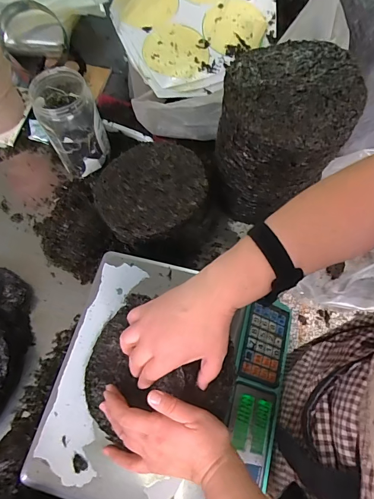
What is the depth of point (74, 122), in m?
0.73
